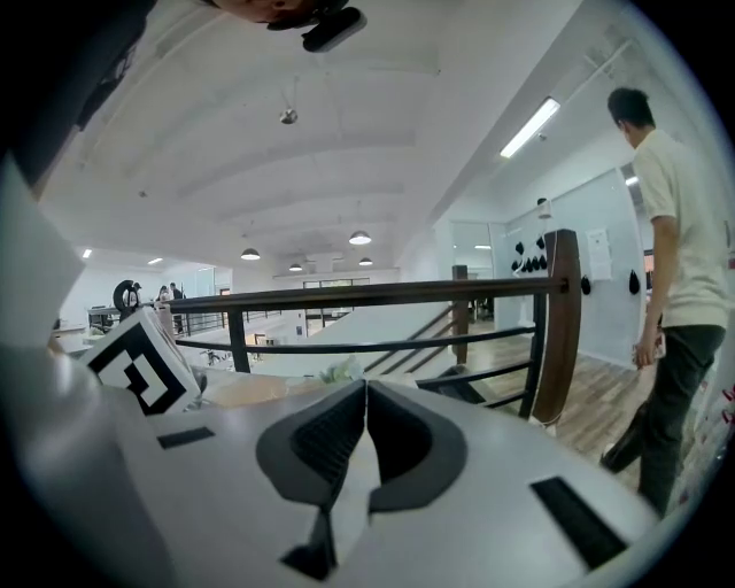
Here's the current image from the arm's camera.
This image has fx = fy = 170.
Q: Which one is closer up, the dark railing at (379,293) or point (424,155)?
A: the dark railing at (379,293)
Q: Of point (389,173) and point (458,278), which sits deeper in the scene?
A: point (389,173)
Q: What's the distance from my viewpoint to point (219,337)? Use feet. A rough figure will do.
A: 12 ft
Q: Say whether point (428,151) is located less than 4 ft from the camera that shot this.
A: no
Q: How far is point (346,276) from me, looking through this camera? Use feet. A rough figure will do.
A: 22 ft
